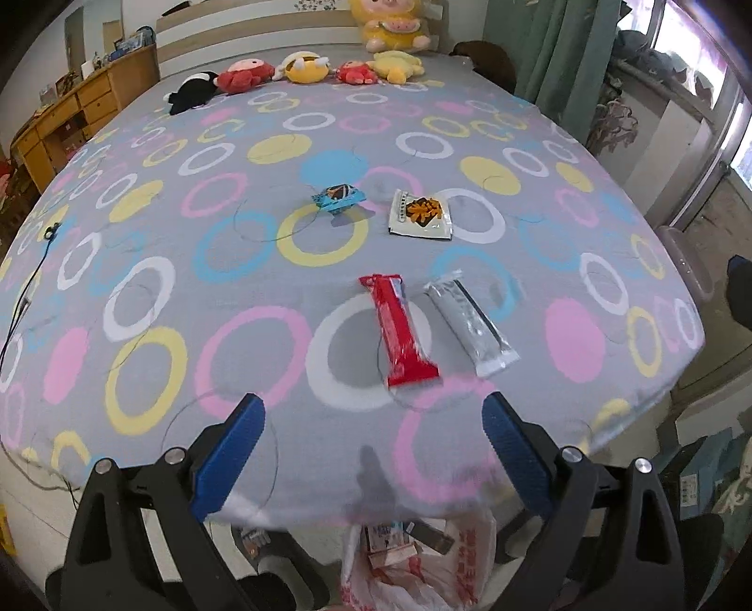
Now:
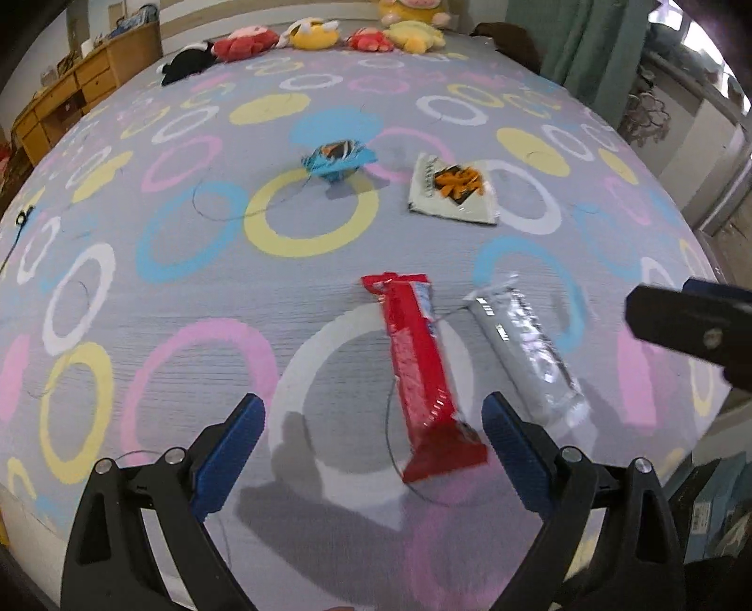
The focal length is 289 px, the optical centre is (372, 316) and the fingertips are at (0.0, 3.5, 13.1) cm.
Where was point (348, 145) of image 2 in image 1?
[346, 188]
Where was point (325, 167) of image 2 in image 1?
[331, 205]
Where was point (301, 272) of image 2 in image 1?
[320, 276]
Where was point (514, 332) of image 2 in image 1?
[456, 306]
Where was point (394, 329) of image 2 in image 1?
[379, 304]
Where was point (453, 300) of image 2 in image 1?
[417, 289]
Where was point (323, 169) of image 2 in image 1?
[330, 207]
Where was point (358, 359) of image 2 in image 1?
[358, 325]
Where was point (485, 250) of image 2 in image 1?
[441, 257]
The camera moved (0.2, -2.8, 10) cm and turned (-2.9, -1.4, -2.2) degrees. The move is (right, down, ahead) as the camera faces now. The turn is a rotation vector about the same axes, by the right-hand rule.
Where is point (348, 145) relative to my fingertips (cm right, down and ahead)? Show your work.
Match in image 1: (346, 188)
Lens distortion: too large to triangulate
Depth by eye ≈ 19.6 cm
Right of the camera ≈ -1.9 cm
Down from the camera ≈ -13.3 cm
From the fingertips = (right, down, depth) − fingertips = (-1.9, -13.3, 19.6) − (0.0, 3.5, 13.1) = (-1.9, -16.8, 6.5) cm
Would closing now pinch that exact spot? no
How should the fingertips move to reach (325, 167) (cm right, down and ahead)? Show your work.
Match in image 1: (331, 205)
Lens distortion: too large to triangulate
Depth by eye ≈ 19.3 cm
Right of the camera ≈ -3.5 cm
Down from the camera ≈ -11.1 cm
From the fingertips = (right, down, depth) − fingertips = (-3.5, -11.1, 19.3) − (0.0, 3.5, 13.1) = (-3.5, -14.6, 6.2) cm
Would closing now pinch that exact spot? no
